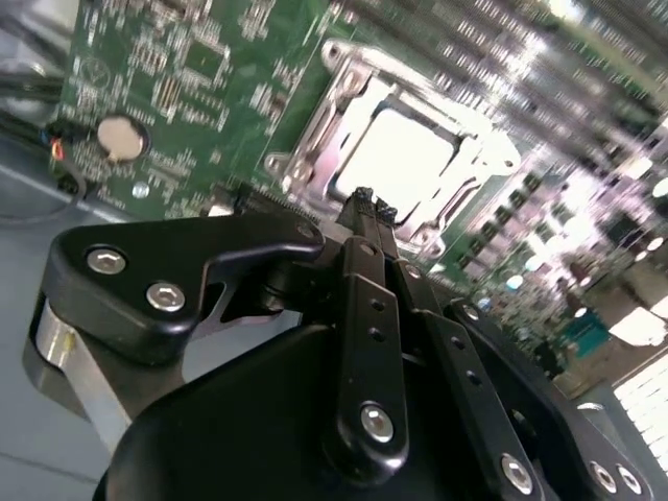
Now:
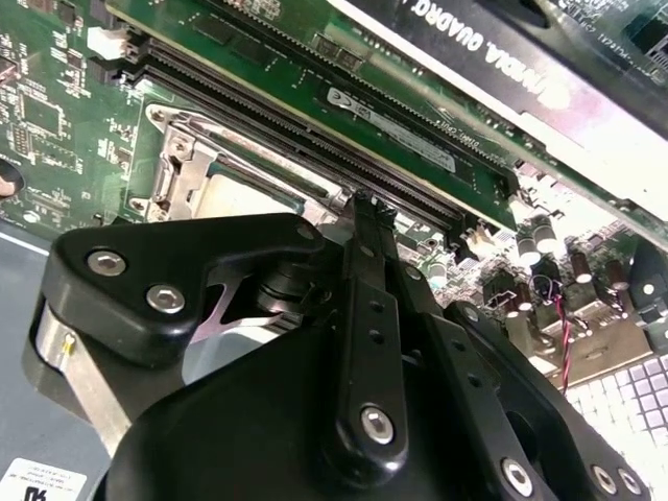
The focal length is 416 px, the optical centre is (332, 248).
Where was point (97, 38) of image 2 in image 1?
out of view
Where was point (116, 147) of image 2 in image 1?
[273, 94]
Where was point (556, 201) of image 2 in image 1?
out of view
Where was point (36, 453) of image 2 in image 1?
hidden
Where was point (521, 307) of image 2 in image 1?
[653, 246]
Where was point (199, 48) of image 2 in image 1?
out of view
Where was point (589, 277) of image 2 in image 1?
out of view
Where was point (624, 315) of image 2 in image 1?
out of view
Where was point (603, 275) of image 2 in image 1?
out of view
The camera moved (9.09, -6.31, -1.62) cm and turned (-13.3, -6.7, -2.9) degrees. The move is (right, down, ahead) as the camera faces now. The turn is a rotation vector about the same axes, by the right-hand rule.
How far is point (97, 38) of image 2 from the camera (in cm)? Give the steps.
Same point in image 1: out of view, so can't triangulate
Depth ≈ 12.2 cm
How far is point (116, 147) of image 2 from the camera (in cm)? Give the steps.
Same point in image 1: (273, 94)
Lens distortion: small
With the camera's turn undone = (273, 94) rotated by (13.3, 6.7, 2.9) degrees = (329, -28)
Shift in x = 329 - 116 = 213 px
Pixels from centre = 329 - 332 = -3 px
Depth = (focal length · move right - pixels from centre · move ahead) / shift = (416 · 9.09 - (-3) · (-1.62)) / 213 = (3781.44 - 4.86) / 213 = 3776.58 / 213 = 17.7 cm
